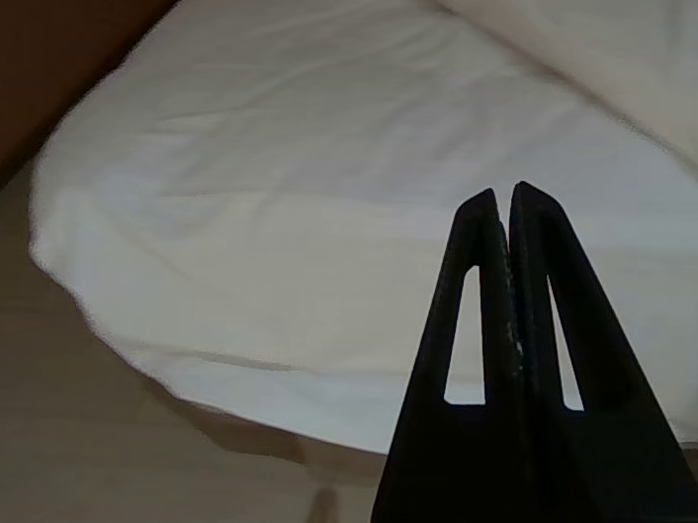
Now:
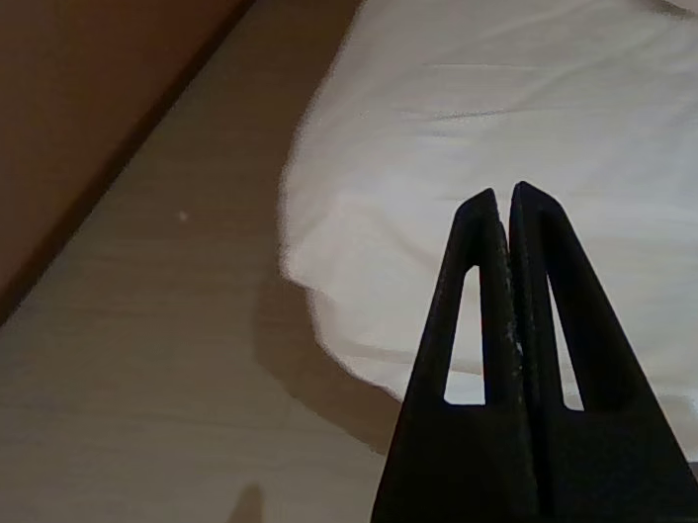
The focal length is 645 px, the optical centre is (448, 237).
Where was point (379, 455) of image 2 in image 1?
[223, 448]
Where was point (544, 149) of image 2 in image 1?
[263, 147]
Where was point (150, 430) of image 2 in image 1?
[4, 423]
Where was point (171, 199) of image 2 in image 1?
hidden
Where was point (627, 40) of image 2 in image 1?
[387, 38]
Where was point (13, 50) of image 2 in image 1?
out of view
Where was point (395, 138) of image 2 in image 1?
[126, 136]
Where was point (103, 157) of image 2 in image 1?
out of view
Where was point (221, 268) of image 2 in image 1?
hidden
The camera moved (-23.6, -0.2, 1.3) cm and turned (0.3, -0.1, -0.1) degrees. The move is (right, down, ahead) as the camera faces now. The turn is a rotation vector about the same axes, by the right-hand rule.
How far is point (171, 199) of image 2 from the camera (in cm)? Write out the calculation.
In image 1: hidden, so can't triangulate
Estimated depth ≈ 137.1 cm
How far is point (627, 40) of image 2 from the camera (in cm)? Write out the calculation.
In image 1: (387, 38)
Lens distortion: small
Without the rotation = (387, 38) rotated by (-0.3, 0.1, 0.1) degrees = (389, 42)
Parallax in x = 389 - 627 = -238 px
Pixels from centre = 389 - 448 = -59 px
Depth = (focal length × move right - pixels from centre × move ahead) / parallax = (645 × (-23.6) - (-59) × 1.3) / (-238) = (-15222 - (-76.7)) / (-238) = -15145.3 / (-238) = 63.6 cm
